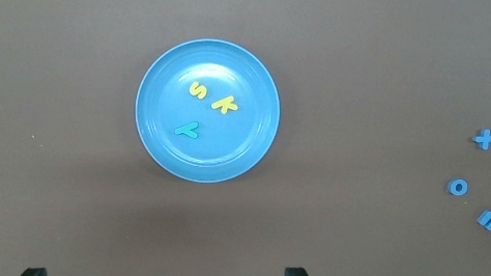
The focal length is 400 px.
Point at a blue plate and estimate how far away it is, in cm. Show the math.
Location: (168, 150)
Edge pixels: (135, 111), (280, 111)
Apparent size = 280 - 135 = 145 px
Physical size ≈ 19.9 cm
Distance from the camera = focal length * physical size / apparent size = 400 * 19.9 / 145 = 54.9 cm
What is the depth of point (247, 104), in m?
0.566
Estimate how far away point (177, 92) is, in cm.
56.4
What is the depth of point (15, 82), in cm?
57.2
